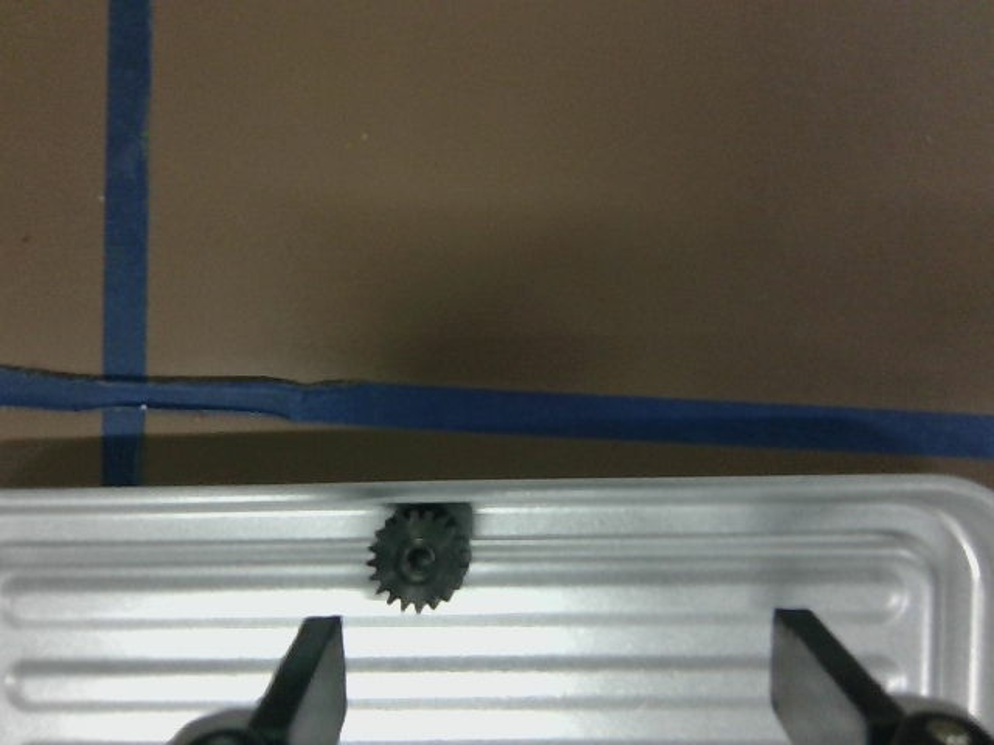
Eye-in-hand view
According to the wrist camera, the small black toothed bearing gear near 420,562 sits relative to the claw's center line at 17 mm up.
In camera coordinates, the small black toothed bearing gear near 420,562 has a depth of 157 mm.
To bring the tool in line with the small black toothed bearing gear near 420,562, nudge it left.
